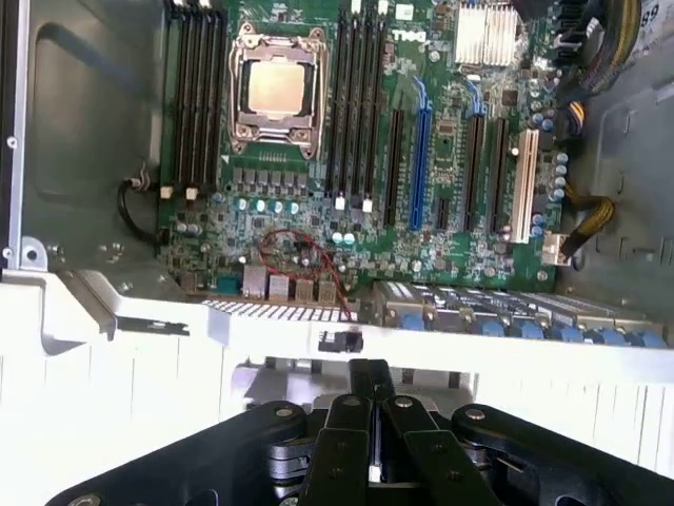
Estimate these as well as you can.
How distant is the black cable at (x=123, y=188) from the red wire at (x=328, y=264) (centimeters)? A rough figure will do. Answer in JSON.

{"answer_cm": 16}

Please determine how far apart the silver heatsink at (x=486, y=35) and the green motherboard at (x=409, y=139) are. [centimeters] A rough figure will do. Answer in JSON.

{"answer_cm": 10}

